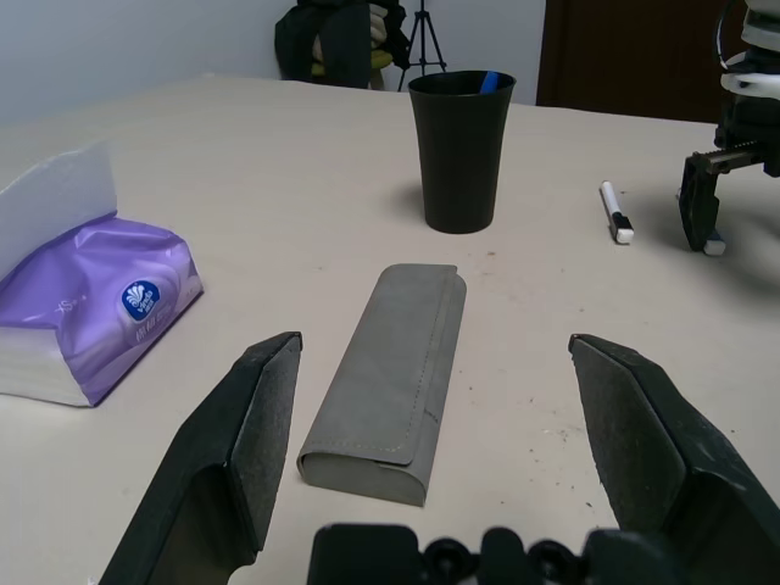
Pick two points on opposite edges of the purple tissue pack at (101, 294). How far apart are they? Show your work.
Real size ≈ 15.1 cm
Endpoints: (101, 144), (101, 400)
Size in the image = 400 − 144 = 256 px
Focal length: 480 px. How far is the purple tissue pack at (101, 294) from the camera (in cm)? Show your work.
Depth = focal length × real size ÷ size in the image = 480 × 15.1 ÷ 256 = 28.3 cm
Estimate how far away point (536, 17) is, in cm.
197.7
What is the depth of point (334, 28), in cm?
154.3
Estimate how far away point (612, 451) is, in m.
0.096
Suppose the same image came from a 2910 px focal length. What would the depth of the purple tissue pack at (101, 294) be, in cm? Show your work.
Depth = focal length × real size ÷ size in the image = 2910 × 15.1 ÷ 256 = 171.6 cm
